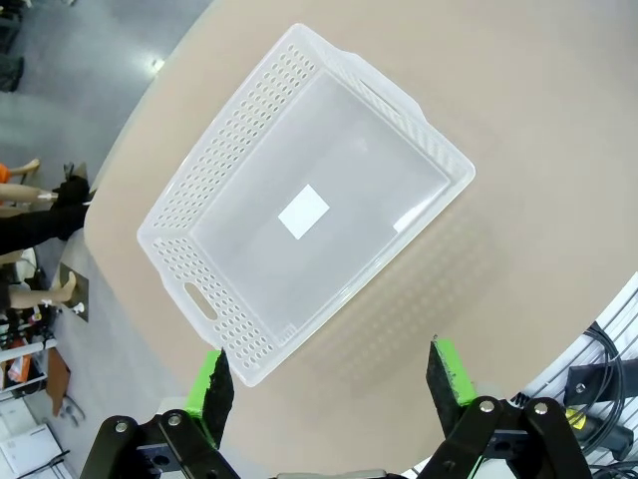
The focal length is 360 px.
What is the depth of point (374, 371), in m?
0.36
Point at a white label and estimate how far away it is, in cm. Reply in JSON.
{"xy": [306, 209], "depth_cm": 37.8}
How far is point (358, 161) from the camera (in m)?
0.35
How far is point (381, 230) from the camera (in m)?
0.35
